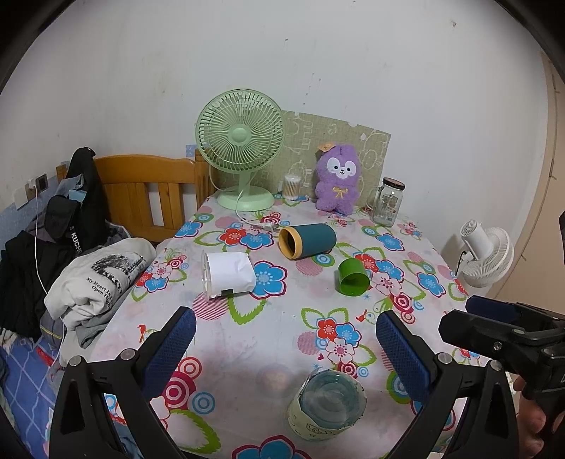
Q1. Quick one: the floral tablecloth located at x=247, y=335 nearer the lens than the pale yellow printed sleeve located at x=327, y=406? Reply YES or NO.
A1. NO

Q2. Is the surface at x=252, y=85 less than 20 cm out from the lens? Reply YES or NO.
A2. NO

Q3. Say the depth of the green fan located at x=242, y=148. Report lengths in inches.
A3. 18.1

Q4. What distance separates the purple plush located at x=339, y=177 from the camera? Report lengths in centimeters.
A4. 60.3

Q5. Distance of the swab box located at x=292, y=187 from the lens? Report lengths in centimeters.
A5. 67.7

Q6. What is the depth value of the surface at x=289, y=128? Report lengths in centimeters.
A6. 61.7

